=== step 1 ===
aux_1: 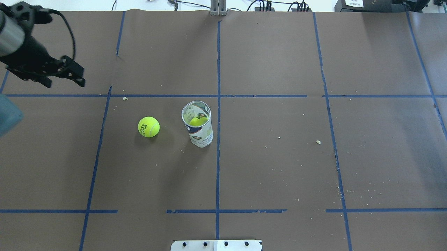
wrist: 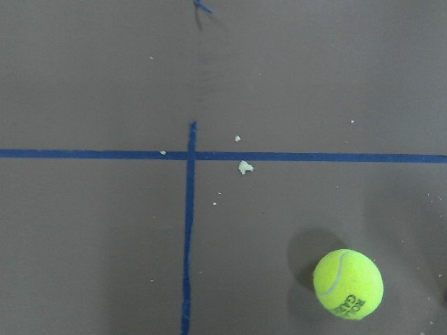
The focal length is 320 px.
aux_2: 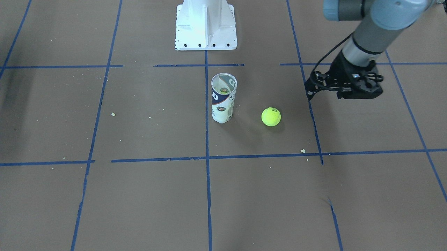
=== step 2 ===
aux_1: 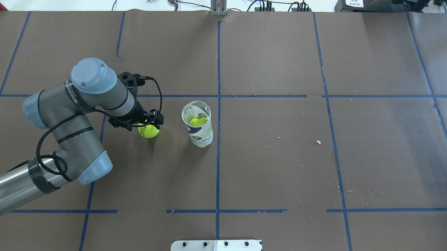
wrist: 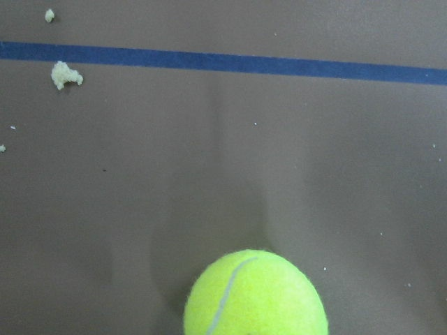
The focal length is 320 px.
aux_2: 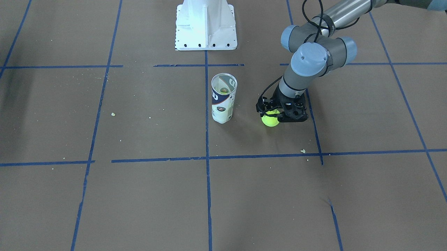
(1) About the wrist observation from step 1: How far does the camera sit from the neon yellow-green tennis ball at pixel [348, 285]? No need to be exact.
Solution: 314 mm
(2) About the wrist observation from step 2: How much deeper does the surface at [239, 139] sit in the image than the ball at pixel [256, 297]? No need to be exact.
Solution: 53 mm
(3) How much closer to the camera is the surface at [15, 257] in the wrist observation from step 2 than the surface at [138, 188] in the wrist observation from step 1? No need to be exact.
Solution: 181 mm
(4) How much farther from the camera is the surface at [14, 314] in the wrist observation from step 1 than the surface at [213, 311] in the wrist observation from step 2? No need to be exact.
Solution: 212 mm
